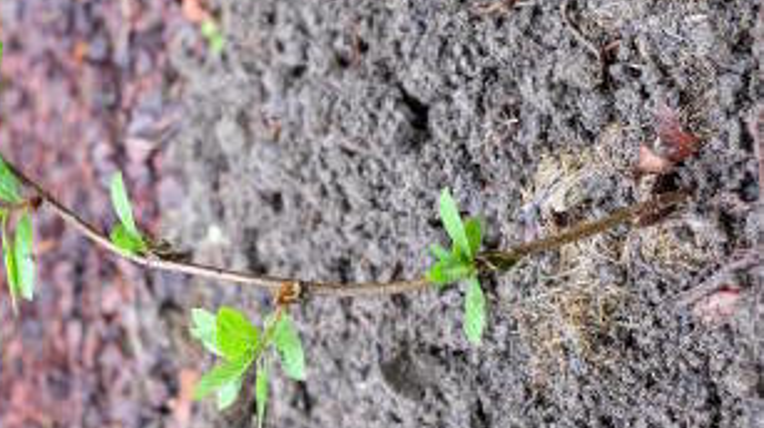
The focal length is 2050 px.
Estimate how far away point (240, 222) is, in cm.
88.8
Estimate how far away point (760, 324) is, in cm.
64.1
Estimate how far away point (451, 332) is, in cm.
75.4
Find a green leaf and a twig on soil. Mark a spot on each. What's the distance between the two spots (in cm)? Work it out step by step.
Green leaf: at (23, 257), depth ≈ 67.4 cm
Twig on soil: at (327, 287), depth ≈ 67.2 cm
Offset in the image plane ≈ 10.0 cm
Depth offset = 67.4 - 67.2 = 0.2 cm
Distance = sqrt(offset in the image plane^2 + depth offset^2) = sqrt(10.0^2 + 0.2^2) = 10.0 cm
